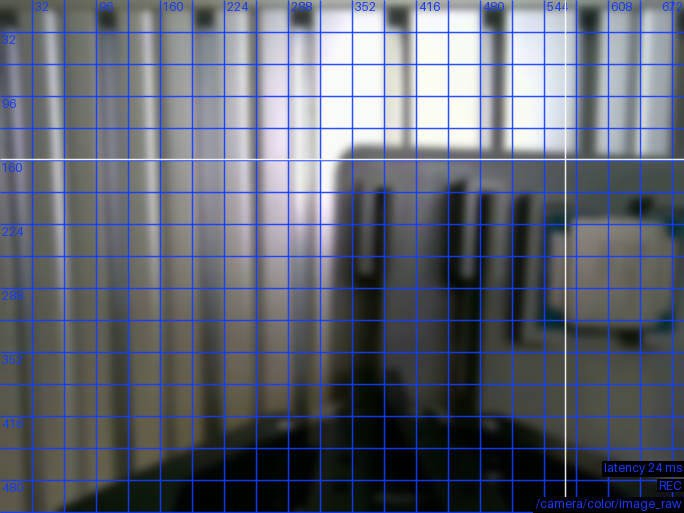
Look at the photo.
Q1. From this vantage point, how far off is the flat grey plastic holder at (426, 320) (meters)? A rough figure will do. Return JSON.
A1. {"estimate_m": 0.17}

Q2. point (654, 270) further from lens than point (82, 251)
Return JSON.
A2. {"estimate": false}

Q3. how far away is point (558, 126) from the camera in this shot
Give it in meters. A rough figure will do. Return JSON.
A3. {"estimate_m": 0.17}

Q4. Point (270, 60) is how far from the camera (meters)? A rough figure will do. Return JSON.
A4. {"estimate_m": 0.17}

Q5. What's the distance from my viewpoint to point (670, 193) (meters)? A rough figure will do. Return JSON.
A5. {"estimate_m": 0.17}

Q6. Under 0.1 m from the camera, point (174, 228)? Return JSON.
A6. {"estimate": false}

